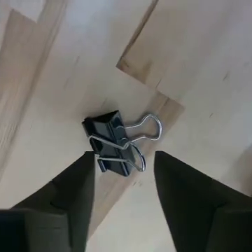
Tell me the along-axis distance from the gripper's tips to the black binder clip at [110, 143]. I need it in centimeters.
2.5 cm

